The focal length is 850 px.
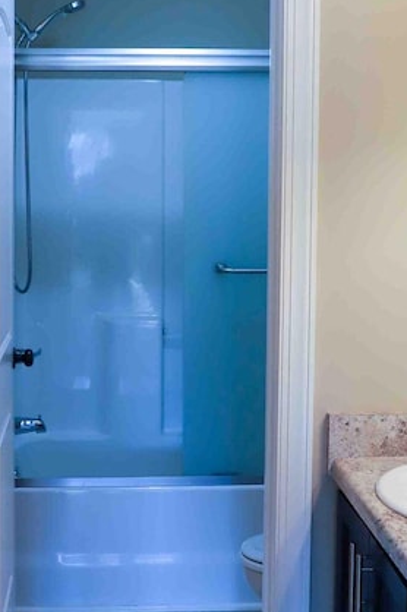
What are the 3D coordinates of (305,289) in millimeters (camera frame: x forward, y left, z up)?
(2037, -240, 43)

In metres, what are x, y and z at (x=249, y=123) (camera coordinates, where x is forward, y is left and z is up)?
(3.48, -0.19, 0.76)

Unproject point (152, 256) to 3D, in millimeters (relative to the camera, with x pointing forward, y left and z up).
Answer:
(3625, 217, 213)

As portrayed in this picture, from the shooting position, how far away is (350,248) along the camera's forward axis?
81.0 inches

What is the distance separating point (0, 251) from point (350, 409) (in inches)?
39.6

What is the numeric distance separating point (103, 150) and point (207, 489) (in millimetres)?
1442

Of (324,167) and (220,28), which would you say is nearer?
(324,167)

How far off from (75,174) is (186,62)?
67 cm

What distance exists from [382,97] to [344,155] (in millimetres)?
166

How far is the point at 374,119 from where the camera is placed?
202 centimetres

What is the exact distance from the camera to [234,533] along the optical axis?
3.13m

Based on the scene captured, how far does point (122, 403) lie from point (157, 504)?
2.23 feet

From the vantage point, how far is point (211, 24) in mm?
3424

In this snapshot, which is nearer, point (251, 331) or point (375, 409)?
point (375, 409)

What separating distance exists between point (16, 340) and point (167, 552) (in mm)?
1098

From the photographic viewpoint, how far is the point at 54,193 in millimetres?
3553

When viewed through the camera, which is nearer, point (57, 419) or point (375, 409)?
point (375, 409)

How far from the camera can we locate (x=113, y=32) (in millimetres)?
3392

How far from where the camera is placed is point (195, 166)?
3521mm

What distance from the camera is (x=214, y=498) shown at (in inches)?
123

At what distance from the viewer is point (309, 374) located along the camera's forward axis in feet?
6.79
